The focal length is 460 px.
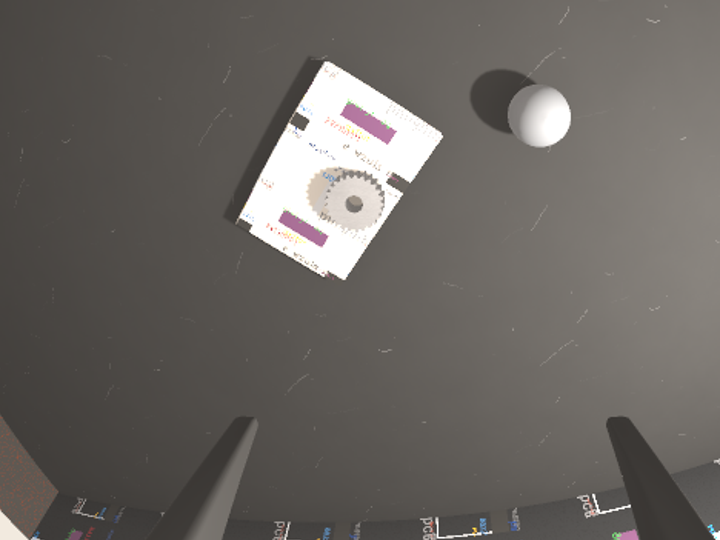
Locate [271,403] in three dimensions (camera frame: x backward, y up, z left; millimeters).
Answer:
(-595, -180, 122)

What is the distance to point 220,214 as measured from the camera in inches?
18.93

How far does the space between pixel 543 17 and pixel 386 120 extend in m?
0.177

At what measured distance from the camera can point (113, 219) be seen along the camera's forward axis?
19.77 inches

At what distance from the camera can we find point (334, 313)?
0.517m

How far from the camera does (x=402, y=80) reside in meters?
0.397

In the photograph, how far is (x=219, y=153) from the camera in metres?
0.450

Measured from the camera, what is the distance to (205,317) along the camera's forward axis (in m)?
0.545

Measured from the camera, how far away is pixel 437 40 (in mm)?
376

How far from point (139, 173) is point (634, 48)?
53.5cm

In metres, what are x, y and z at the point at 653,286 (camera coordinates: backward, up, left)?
(-0.452, -0.022, -0.336)

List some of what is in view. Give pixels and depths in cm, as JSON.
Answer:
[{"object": "book", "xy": [320, 154], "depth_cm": 42.0}, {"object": "ball", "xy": [539, 116], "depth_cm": 34.2}, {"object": "gear", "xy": [350, 210], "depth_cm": 42.3}]

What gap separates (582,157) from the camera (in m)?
0.403

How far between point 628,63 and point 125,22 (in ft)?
1.692
